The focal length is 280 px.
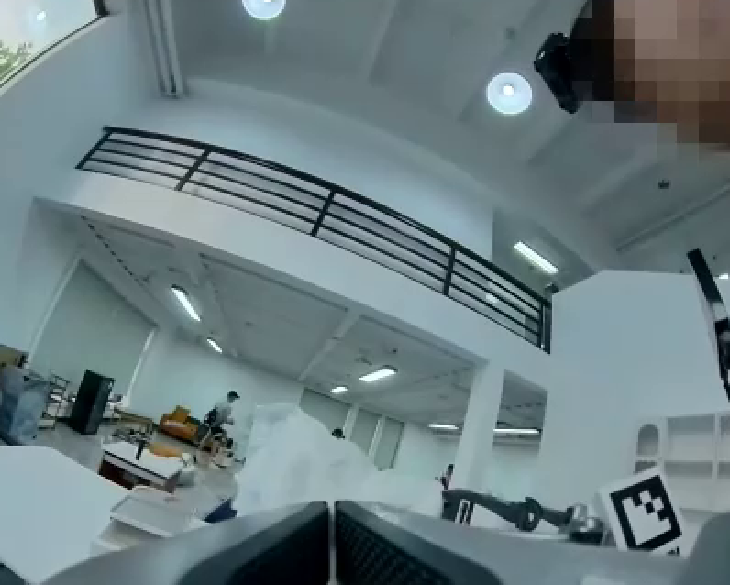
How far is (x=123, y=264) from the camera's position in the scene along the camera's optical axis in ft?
12.084

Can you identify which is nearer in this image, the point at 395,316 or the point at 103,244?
the point at 395,316

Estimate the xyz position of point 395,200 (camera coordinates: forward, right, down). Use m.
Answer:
(3.507, 0.382, -1.141)

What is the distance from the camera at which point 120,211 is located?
6.848 ft

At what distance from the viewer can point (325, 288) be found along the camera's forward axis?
2.400 metres

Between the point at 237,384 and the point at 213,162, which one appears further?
the point at 237,384

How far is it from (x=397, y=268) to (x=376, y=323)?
0.662 metres

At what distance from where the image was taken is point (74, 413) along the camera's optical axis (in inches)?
104.46

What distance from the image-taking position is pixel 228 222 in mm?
2360

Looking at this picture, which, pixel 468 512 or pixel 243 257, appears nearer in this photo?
pixel 468 512

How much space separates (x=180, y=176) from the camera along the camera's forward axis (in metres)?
2.609

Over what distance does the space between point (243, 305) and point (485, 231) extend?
356.2 centimetres

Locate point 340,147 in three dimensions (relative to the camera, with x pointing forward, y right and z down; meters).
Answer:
(3.602, -0.282, -1.921)

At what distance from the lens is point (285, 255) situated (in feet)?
7.842

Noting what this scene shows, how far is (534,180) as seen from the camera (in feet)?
12.083

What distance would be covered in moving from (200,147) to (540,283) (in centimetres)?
608.3

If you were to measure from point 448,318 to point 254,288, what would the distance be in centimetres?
224.6

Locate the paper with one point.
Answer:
(298, 455)
